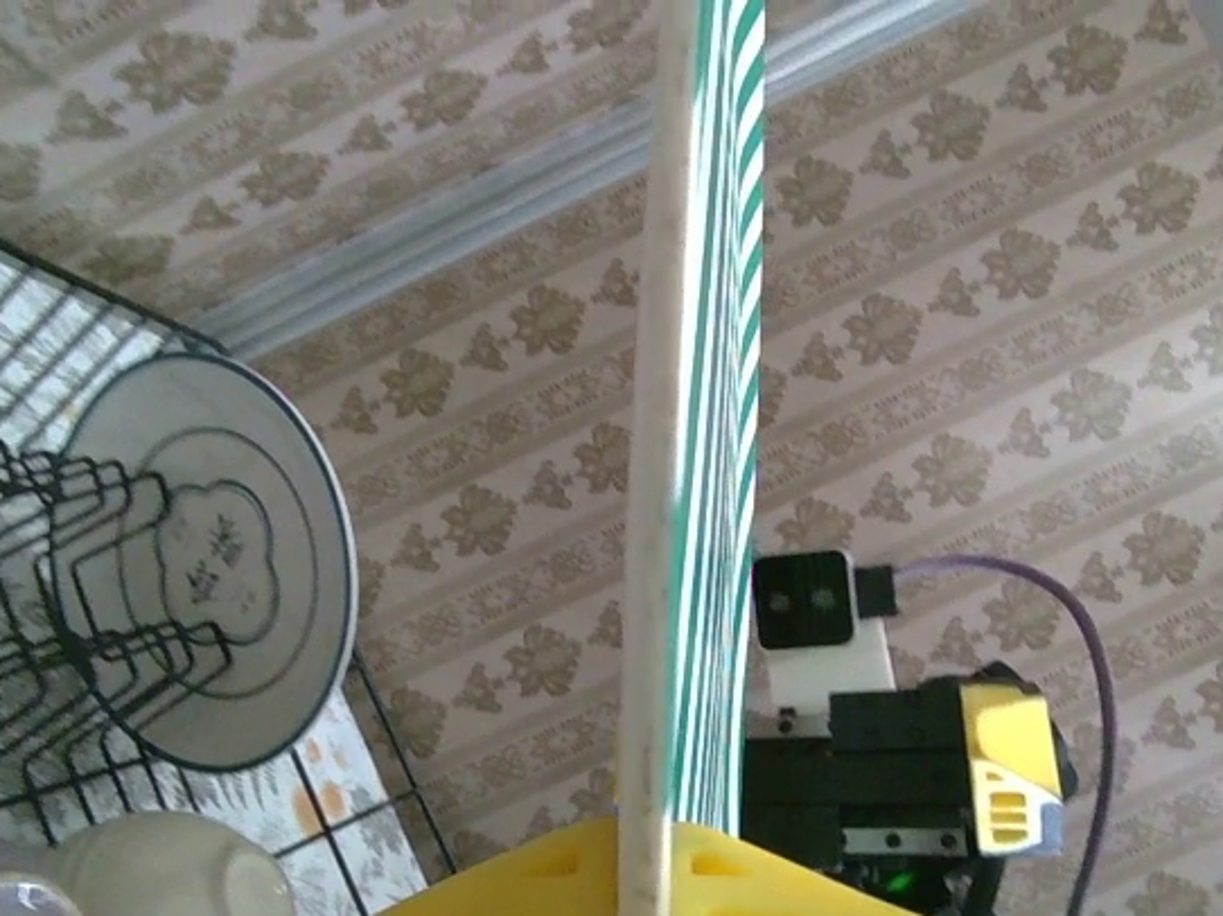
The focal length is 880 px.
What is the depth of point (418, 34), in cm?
58.4
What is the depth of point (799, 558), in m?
0.365
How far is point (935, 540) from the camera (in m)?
0.779
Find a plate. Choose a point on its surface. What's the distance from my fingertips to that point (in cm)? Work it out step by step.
Where the fingertips would meet: pixel (640, 864), depth ~ 9.4 cm
Plate: pixel (242, 547), depth ~ 42.0 cm
Forward = object depth - fingertip depth = 42.0 - 9.4 = 32.6 cm
Right of the fingertips ~ -18.5 cm
Down from the fingertips ~ -3.2 cm
Straight-line distance = sqrt(forward**2 + right**2 + down**2) = sqrt(32.6**2 + (-18.5)**2 + (-3.2)**2) = 37.6 cm
